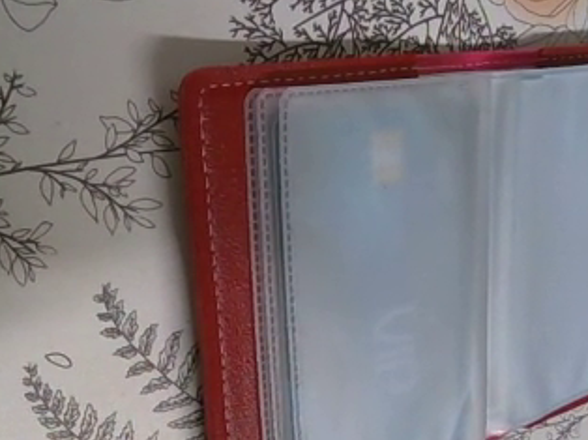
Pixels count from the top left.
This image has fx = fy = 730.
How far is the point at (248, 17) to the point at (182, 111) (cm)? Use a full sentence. The distance from the point at (248, 17) to the point at (182, 111) is 2.6 centimetres.
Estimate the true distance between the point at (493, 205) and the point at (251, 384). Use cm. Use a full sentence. Measured in 3D, the distance from the point at (493, 205) to the point at (251, 384) is 7.4 centimetres.
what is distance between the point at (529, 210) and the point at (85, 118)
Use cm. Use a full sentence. A string stretched from the point at (529, 210) to the point at (85, 118) would measure 11.2 centimetres.
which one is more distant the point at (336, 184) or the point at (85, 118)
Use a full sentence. Of the point at (336, 184) and the point at (85, 118), the one with the larger depth is the point at (336, 184).
